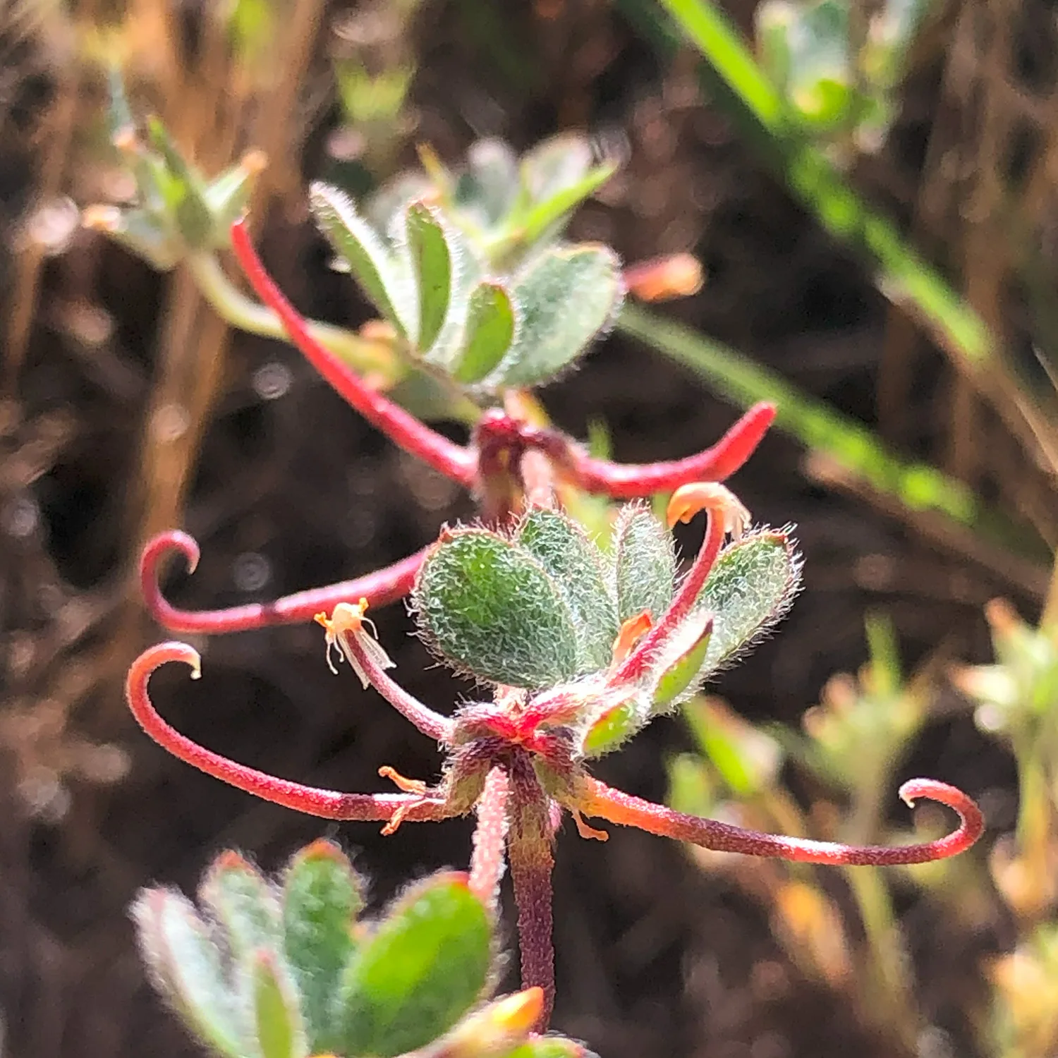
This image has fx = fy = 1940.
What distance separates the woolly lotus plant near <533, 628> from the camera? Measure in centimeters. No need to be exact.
Approximately 5cm.
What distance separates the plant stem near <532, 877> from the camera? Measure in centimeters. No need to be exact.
Approximately 5cm.
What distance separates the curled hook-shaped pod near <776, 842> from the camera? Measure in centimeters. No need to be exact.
Approximately 5cm.
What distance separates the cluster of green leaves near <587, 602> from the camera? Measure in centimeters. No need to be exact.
Approximately 5cm.
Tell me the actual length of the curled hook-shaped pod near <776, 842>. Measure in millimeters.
Approximately 12mm.
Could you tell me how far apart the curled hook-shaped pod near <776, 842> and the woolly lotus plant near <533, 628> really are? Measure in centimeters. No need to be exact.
Approximately 1cm.
